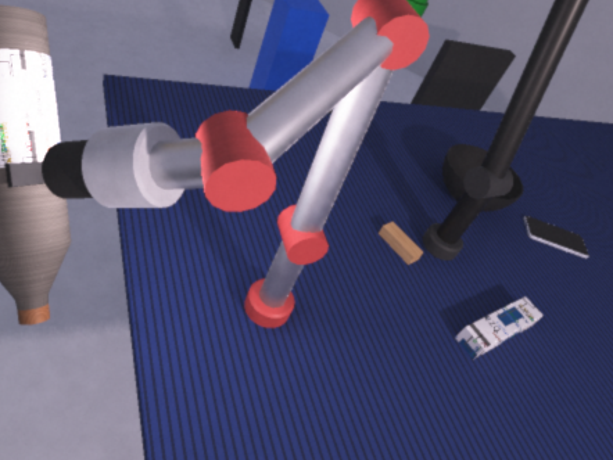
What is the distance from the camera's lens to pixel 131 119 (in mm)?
1025

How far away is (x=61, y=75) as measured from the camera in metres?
2.48

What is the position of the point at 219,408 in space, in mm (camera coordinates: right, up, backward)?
(-115, -235, -690)

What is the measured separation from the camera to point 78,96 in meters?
2.42

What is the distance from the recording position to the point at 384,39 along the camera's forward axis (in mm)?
459

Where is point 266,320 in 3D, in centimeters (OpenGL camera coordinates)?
(-6.0, -13.7, -78.1)

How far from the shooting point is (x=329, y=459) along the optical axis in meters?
0.69

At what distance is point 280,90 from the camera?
0.42 metres

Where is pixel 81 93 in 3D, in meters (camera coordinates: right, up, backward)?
(-1.102, 0.667, -2.438)

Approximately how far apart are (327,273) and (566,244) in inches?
25.30

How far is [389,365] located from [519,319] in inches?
11.17

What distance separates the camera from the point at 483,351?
2.906ft

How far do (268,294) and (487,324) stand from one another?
40.2 centimetres

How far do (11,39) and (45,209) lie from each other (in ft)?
0.53

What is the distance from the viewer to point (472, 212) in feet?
3.18

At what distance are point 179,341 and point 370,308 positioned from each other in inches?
13.16

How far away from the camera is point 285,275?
0.73 m
